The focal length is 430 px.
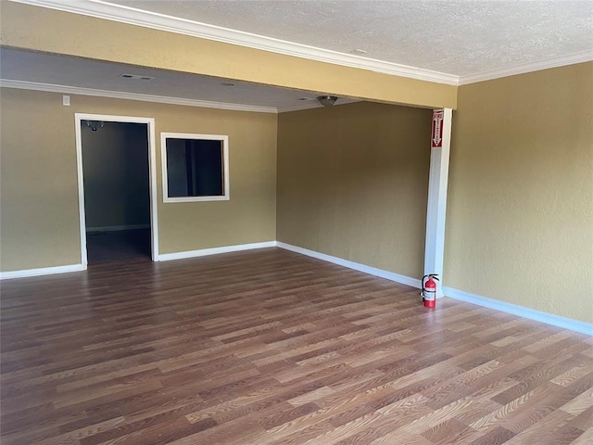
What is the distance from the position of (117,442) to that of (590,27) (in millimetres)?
3990

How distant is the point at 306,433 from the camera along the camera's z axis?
2441mm

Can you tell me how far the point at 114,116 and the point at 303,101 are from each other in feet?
8.97

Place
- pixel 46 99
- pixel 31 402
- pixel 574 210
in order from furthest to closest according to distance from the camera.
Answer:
pixel 46 99, pixel 574 210, pixel 31 402

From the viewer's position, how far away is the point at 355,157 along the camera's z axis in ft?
20.0

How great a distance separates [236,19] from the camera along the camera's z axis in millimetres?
2834

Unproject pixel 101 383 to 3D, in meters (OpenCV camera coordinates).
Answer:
(-1.34, 1.11, 2.96)

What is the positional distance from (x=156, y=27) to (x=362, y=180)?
3.75m

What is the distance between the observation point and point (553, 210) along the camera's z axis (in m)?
4.03

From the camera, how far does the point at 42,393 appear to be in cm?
281

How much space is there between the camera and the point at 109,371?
3.13 meters

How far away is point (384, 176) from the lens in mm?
5711

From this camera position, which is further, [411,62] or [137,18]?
[411,62]

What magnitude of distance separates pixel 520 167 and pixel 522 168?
20mm

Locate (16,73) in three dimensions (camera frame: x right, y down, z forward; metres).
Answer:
(-3.12, -1.66, 4.79)

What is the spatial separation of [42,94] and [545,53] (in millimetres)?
5662

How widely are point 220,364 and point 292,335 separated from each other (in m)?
0.80

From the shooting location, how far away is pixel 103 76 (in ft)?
15.7

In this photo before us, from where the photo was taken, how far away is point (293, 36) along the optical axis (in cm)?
320

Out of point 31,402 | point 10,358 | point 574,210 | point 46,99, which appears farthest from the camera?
point 46,99

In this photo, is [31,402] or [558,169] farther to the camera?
[558,169]

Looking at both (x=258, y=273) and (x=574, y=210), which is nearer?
(x=574, y=210)

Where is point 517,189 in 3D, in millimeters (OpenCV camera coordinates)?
(2206, -328, 4293)
